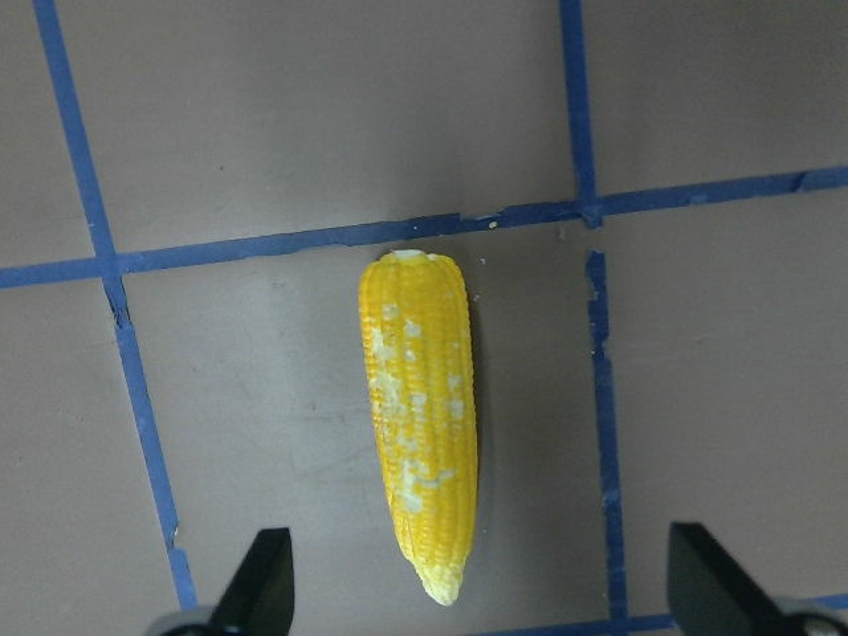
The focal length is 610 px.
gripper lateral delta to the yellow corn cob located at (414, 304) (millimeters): 19 to the left
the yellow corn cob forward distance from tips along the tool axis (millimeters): 107
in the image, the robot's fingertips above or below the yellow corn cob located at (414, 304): below
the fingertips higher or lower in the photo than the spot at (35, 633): higher
